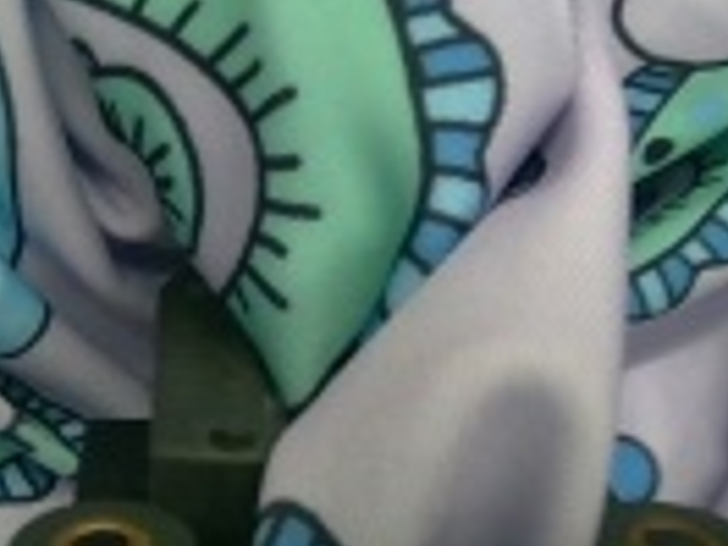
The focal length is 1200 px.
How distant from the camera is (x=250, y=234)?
0.080 meters

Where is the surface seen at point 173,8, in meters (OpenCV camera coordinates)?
(-0.013, -0.018, 0.080)

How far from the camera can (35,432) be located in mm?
93

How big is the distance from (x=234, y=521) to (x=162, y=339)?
1.5 centimetres

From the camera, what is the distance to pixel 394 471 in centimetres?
7.0

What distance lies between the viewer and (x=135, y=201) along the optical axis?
8.8 cm

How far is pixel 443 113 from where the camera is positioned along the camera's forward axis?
0.078 meters

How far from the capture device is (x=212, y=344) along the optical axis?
85 millimetres

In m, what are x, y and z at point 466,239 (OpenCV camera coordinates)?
(0.006, -0.002, 0.077)

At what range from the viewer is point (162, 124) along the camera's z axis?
81mm

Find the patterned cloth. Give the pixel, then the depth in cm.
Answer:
(339,41), 7.8 cm

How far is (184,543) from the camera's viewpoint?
0.225ft
